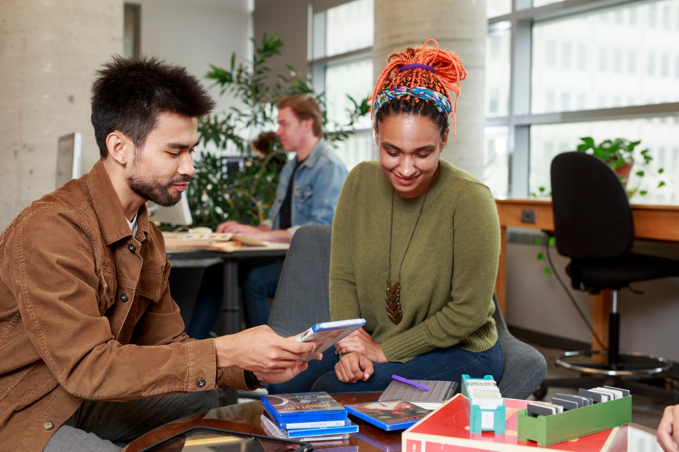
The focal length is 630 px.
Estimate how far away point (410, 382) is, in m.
1.37
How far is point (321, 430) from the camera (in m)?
1.07
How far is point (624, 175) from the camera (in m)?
3.39
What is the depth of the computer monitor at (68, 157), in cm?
234.4
